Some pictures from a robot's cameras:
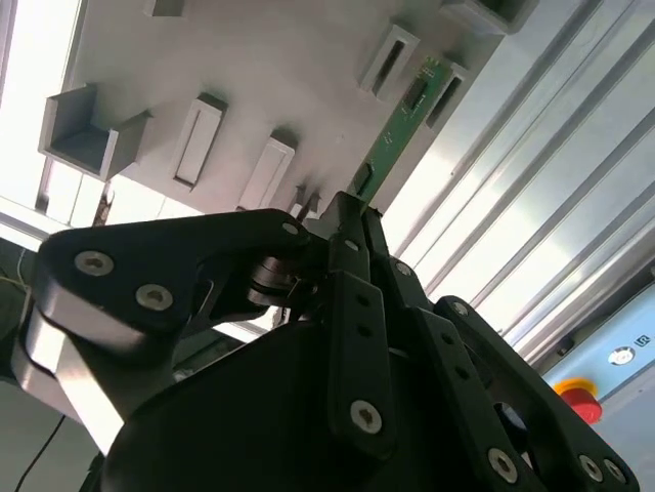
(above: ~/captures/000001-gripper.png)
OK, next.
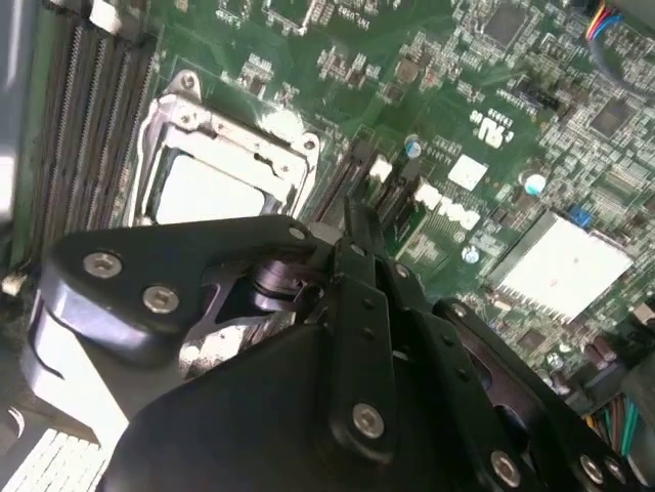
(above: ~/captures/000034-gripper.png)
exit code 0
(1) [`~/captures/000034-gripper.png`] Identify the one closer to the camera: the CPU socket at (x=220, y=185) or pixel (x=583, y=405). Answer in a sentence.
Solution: I'd say the CPU socket at (x=220, y=185).
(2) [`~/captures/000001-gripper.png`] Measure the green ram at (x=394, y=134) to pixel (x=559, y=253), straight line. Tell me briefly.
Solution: 19.6 centimetres
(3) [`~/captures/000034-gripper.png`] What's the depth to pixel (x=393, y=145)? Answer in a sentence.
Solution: I'd estimate 17.3 centimetres.
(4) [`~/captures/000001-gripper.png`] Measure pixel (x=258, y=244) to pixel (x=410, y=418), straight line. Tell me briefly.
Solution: Straight line: 5.4 centimetres.
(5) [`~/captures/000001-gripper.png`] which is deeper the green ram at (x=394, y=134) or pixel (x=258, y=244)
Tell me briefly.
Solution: Farther: the green ram at (x=394, y=134)
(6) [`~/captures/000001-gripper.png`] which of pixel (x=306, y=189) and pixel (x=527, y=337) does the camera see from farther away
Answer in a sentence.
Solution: Pixel (x=527, y=337), it's more distant.
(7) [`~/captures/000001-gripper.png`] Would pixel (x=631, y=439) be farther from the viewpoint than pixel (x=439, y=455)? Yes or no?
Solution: yes
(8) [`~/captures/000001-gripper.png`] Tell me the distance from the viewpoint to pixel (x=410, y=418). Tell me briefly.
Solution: Roughly 7.8 centimetres from the viewpoint.
